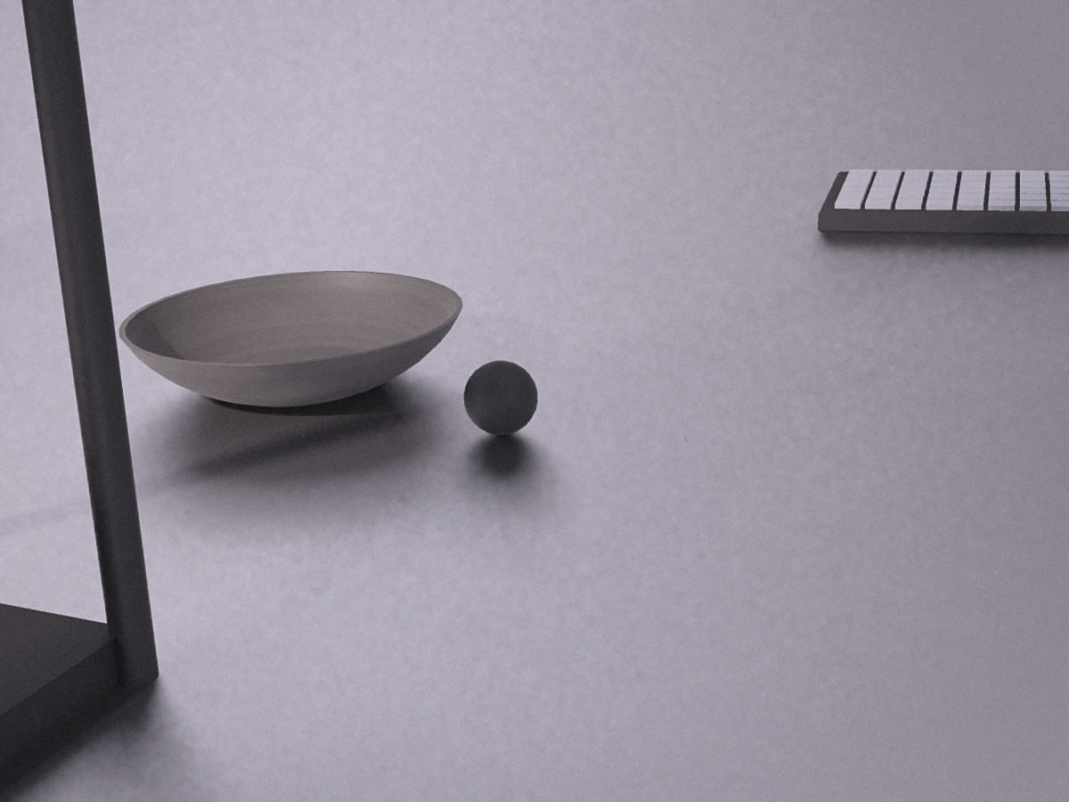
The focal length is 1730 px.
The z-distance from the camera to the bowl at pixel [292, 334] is 35.8 inches.
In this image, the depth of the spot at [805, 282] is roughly 39.1 inches.
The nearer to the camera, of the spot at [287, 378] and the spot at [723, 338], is the spot at [287, 378].
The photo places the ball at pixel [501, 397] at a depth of 29.7 inches.
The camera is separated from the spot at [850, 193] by 44.7 inches.
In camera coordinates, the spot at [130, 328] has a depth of 33.4 inches.
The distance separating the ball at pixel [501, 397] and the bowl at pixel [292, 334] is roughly 7.7 inches.
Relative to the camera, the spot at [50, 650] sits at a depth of 21.6 inches.
